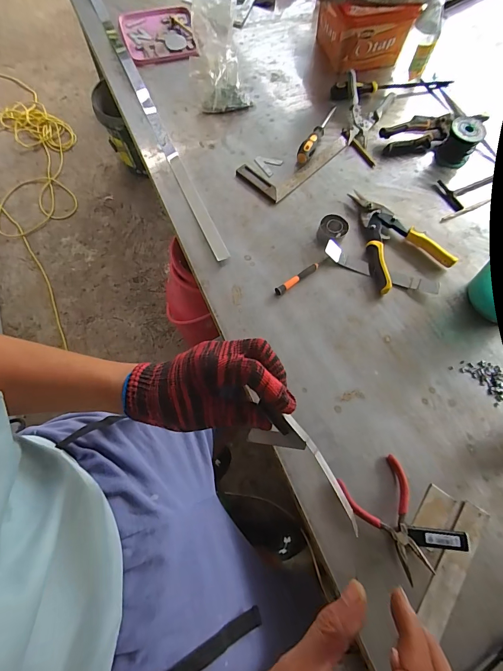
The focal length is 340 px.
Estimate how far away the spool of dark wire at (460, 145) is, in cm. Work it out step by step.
Edge pixels: (480, 116), (447, 168)
Actual size parallel to the image plane ~ 13.2 cm
Apparent size = sqrt((480 - 447)**2 + (168 - 116)**2) = 62 px
Distance = focal length * actual size / apparent size = 340 * 13.2 / 62 = 72.4 cm
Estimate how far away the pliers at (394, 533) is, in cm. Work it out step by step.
Edge pixels: (337, 479), (433, 573)
Actual size parallel to the image plane ~ 19.0 cm
Apparent size = sqrt((433 - 337)**2 + (573 - 479)**2) = 134 px
Distance = focal length * actual size / apparent size = 340 * 19.0 / 134 = 48.2 cm
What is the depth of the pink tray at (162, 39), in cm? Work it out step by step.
Edge pixels: (121, 34), (191, 22)
Actual size parallel to the image plane ~ 17.8 cm
Apparent size = sqrt((191 - 121)**2 + (34 - 22)**2) = 71 px
Distance = focal length * actual size / apparent size = 340 * 17.8 / 71 = 85.2 cm
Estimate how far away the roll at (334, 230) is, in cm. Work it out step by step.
Edge pixels: (317, 230), (348, 230)
Actual size parallel to the image plane ~ 6.0 cm
Apparent size = 348 - 317 = 31 px
Distance = focal length * actual size / apparent size = 340 * 6.0 / 31 = 65.8 cm
